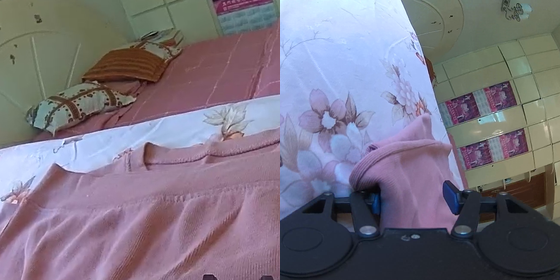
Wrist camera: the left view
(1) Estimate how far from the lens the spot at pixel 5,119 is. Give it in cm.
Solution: 148.7 centimeters
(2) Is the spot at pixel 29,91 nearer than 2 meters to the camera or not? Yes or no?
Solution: yes
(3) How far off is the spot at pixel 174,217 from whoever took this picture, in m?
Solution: 0.290 meters
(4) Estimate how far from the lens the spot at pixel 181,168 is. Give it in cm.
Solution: 36.9 centimeters
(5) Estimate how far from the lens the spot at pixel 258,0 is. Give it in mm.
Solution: 2208 millimeters
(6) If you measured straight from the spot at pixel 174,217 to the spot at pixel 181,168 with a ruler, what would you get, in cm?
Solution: 8.7 centimeters
